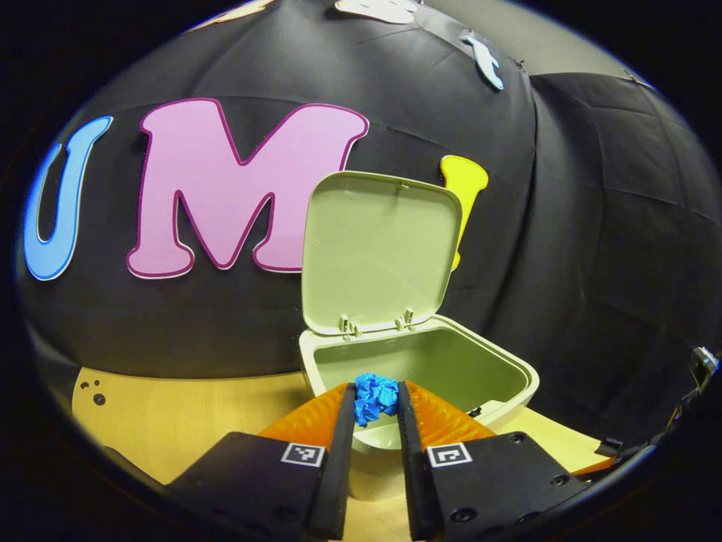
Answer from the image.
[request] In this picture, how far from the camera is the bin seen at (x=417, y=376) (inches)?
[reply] Around 13.1 in.
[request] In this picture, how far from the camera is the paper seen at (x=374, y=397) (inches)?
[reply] Around 4.7 in.
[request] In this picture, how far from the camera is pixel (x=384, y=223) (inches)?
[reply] Around 9.1 in.
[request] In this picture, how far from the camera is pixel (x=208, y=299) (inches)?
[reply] Around 12.7 in.
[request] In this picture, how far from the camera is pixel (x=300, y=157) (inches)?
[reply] Around 11.9 in.
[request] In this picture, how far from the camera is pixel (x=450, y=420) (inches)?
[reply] Around 3.2 in.
